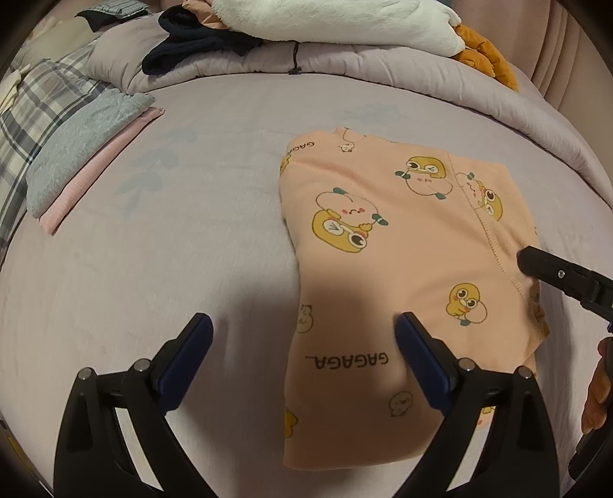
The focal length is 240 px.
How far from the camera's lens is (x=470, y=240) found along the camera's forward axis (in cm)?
13.2

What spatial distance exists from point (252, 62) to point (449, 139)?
0.369m

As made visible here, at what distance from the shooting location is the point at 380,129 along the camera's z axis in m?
0.248

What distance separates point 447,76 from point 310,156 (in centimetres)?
35.5

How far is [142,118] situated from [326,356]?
39.0 centimetres

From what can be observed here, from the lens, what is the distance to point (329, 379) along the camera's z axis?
94 mm

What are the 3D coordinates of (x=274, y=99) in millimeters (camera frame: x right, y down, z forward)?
(-53, -218, 286)

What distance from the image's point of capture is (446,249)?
12.9 centimetres

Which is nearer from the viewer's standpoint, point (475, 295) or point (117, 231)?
point (475, 295)

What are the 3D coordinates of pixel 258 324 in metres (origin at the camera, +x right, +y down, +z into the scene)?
(-0.033, 0.045, 0.137)

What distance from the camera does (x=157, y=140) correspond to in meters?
0.241

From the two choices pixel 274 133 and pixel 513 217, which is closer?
pixel 513 217

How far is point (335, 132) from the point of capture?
0.603 ft

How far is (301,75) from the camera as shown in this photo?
0.339 m

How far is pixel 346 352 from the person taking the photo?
0.099 m

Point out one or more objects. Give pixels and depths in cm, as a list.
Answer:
- bed (192, 230): 17.1 cm
- folded peach cartoon-print garment (402, 245): 12.9 cm

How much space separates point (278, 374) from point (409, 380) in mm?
72
